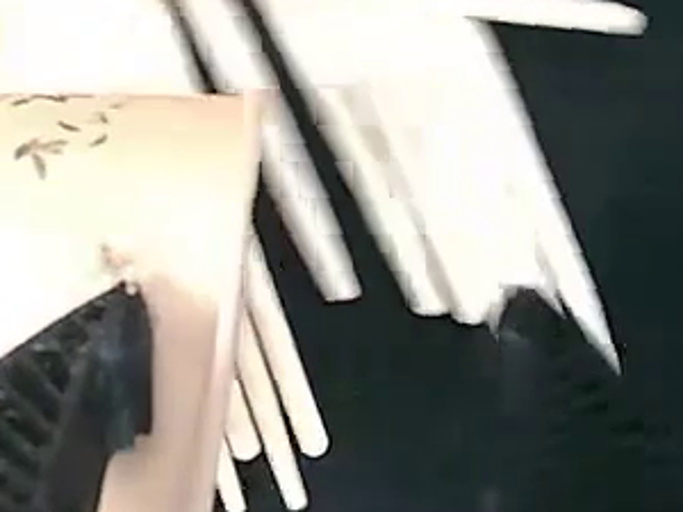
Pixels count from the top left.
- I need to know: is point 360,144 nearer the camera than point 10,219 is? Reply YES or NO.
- NO
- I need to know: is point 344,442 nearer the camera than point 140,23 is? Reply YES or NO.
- NO
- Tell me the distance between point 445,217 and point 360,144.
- 2.1 cm
